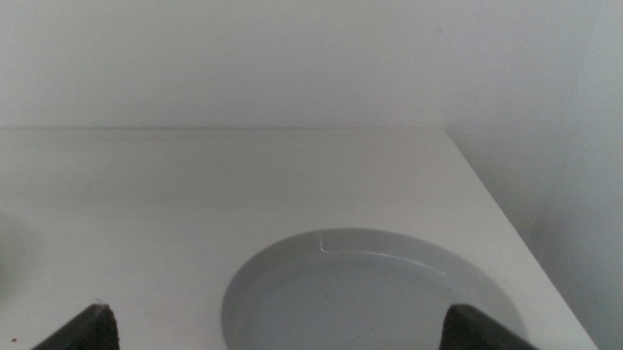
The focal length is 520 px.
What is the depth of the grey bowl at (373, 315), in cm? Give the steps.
True size ≈ 18.9 cm
Edges: (221, 321), (522, 321)
Size in pixels = 522 - 221 = 301 px
Distance from the camera = focal length * true size / size in pixels = 520 * 18.9 / 301 = 32.7 cm
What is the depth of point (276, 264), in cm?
38.9
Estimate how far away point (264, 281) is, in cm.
37.8
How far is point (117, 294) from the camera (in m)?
0.372
